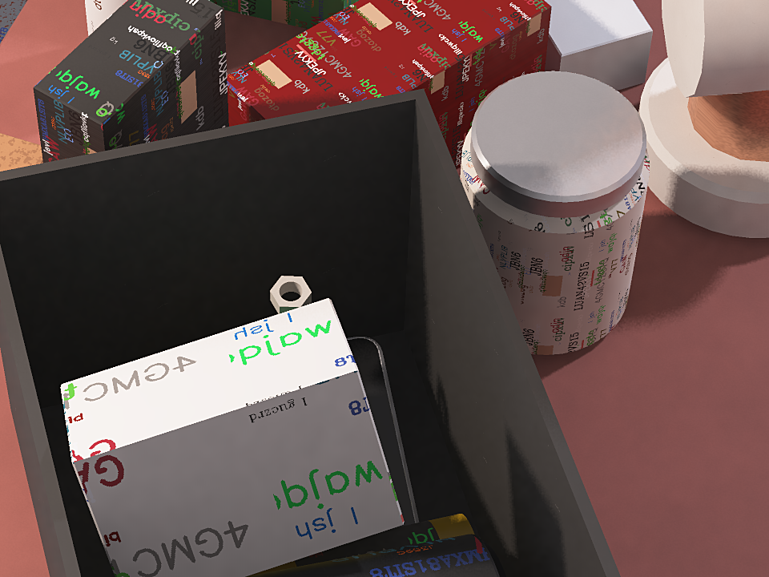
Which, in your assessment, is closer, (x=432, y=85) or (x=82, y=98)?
(x=82, y=98)

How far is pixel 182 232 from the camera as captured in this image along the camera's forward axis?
1066 mm

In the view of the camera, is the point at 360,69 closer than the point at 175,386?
No

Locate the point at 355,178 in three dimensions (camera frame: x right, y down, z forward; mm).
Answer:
(-13, -50, 1071)

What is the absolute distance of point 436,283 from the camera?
3.529 feet

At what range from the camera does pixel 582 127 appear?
43.38 inches

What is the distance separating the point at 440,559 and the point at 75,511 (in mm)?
226

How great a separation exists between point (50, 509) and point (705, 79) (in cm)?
40.4

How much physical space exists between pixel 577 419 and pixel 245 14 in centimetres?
31.6

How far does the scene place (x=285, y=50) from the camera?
1.174 m

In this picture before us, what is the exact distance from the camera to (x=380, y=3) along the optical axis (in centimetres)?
119.6

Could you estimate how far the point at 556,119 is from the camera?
1.105 metres

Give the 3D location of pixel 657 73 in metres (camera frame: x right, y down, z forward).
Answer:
(0.142, -0.112, 1.241)

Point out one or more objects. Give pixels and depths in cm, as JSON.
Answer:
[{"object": "nut", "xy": [290, 285], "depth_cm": 106.4}]

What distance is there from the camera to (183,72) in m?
1.056

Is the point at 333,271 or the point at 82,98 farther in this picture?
the point at 333,271

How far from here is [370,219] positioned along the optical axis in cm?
109.7

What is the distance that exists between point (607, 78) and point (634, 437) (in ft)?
0.733
